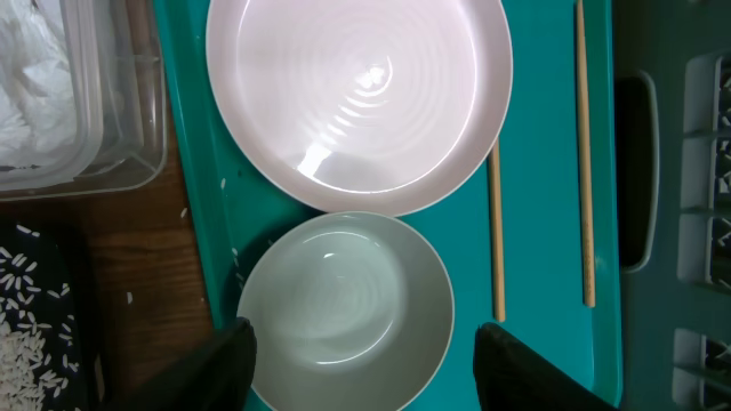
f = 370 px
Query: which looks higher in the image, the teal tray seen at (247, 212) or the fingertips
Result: The teal tray seen at (247, 212)
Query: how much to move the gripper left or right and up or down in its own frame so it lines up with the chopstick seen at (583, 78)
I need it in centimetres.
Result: Right: 17 centimetres, then up: 4 centimetres
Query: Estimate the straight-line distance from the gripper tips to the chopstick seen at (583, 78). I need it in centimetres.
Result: 28 centimetres
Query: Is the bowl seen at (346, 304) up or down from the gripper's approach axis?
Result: Down
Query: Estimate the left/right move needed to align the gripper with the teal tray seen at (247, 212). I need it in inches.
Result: Left: 3 inches
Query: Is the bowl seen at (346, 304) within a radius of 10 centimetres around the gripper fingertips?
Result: No
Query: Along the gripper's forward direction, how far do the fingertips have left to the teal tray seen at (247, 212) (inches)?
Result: 5 inches
